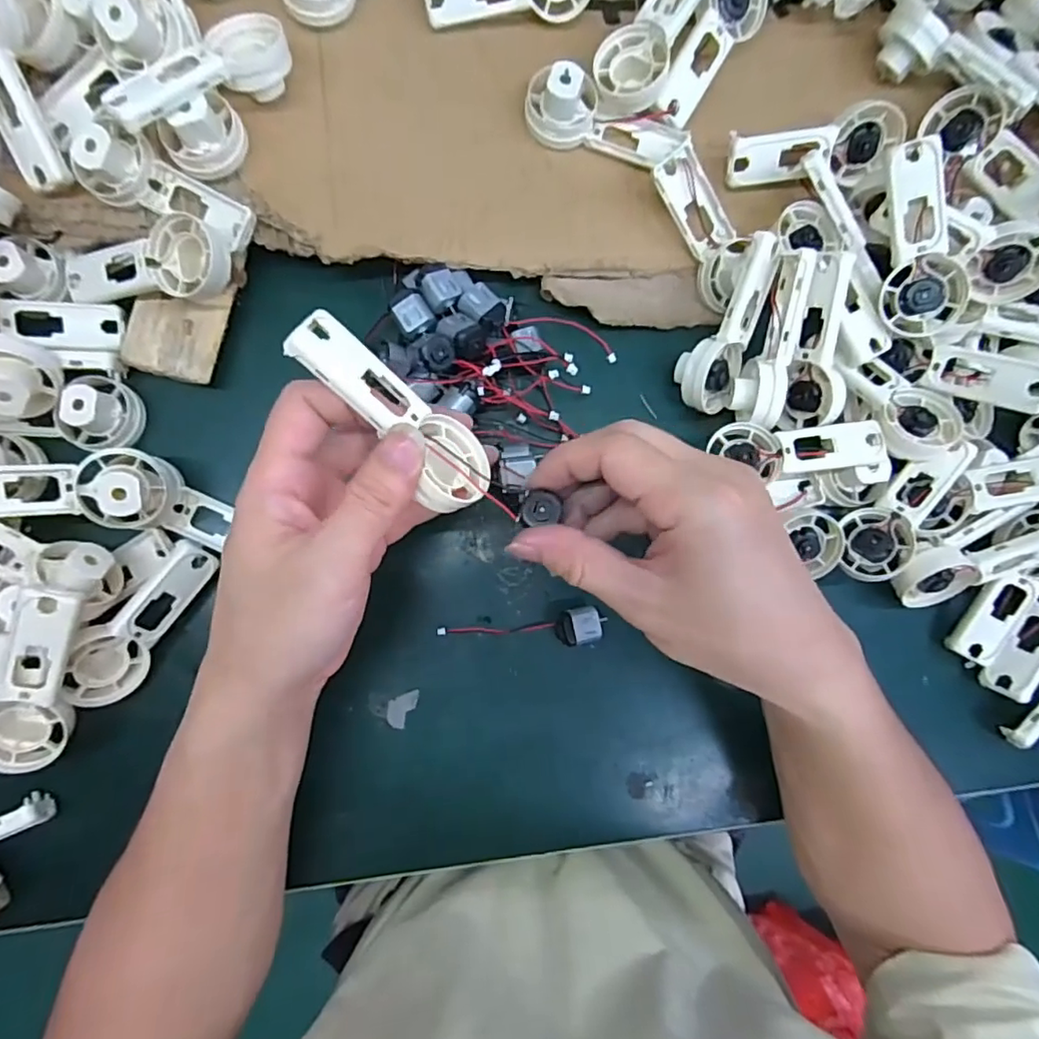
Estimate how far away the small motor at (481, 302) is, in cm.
32.1
